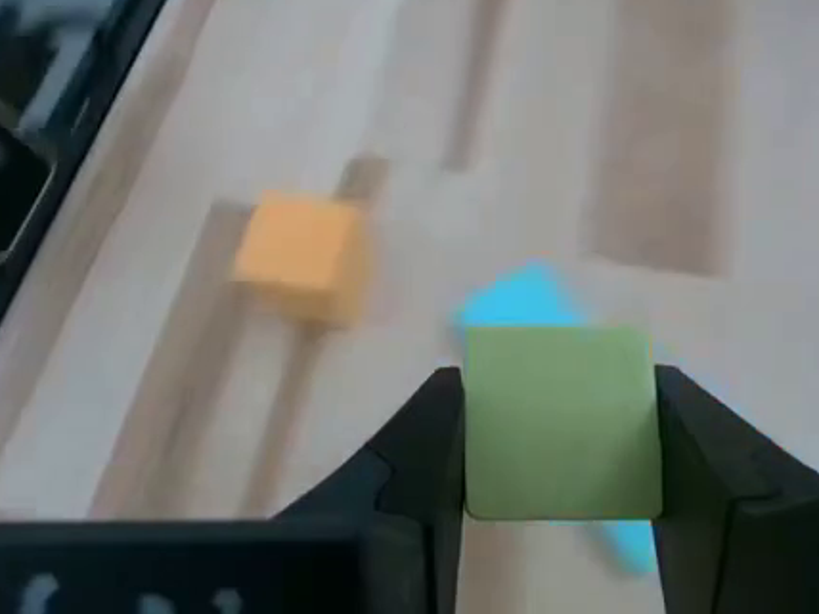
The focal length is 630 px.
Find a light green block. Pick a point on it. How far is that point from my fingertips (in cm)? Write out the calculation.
Where the fingertips would meet: at (534, 399), depth ≈ 10.9 cm
Light green block: at (559, 419), depth ≈ 9.0 cm
Forward = object depth - fingertip depth = 9.0 - 10.9 = -1.9 cm
Right of the fingertips ≈ 0.2 cm
Down from the fingertips ≈ 0.0 cm
Straight-line distance = sqrt(forward^2 + right^2 + down^2) = sqrt((-1.9)^2 + 0.2^2 + 0.0^2) = 1.9 cm
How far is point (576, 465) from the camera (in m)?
0.088
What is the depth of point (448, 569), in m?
0.083
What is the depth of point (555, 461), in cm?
8.8
